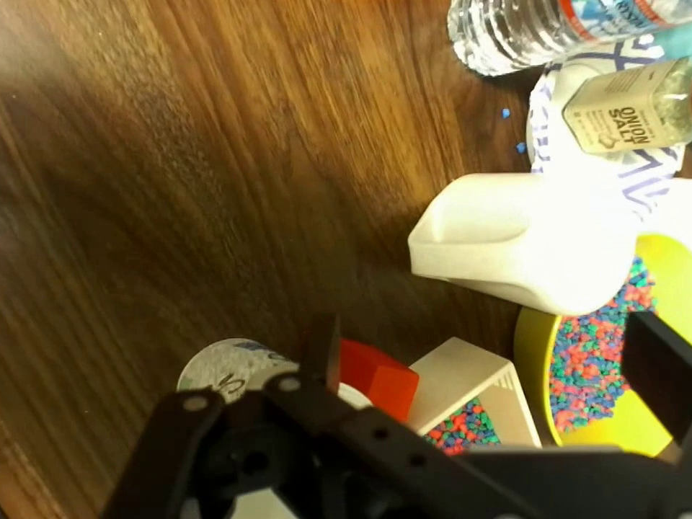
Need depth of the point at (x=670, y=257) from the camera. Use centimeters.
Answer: About 36.3 cm.
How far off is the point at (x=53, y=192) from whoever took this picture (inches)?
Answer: About 10.3 in.
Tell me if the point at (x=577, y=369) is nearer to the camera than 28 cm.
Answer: No.
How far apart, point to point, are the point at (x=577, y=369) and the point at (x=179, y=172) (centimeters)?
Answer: About 31.1 cm.
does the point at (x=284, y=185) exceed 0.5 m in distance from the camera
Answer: No.
